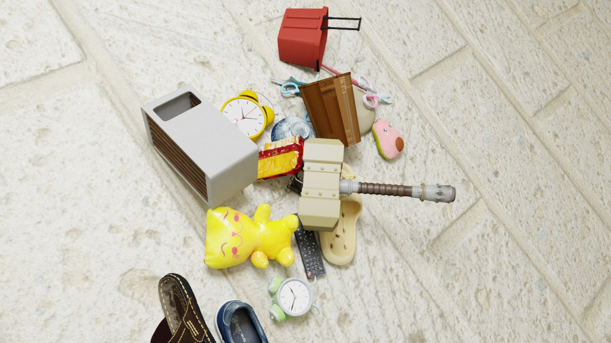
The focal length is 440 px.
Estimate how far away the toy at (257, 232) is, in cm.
91.9
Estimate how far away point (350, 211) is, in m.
0.987
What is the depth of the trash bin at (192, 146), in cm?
89.7
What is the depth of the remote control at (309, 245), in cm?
99.2
